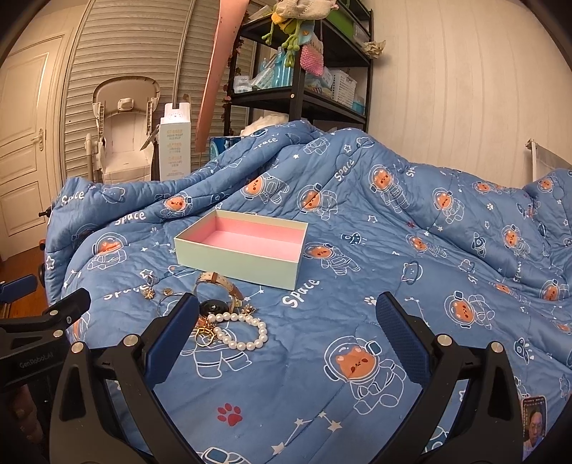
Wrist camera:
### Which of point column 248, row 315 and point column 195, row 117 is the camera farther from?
Point column 195, row 117

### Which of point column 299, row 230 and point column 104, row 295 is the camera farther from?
Point column 299, row 230

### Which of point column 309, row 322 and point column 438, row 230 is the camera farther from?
Point column 438, row 230

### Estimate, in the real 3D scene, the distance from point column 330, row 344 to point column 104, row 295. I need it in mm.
307 mm

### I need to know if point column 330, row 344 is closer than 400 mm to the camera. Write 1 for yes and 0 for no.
1

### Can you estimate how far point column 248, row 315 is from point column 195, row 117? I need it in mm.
1665 mm

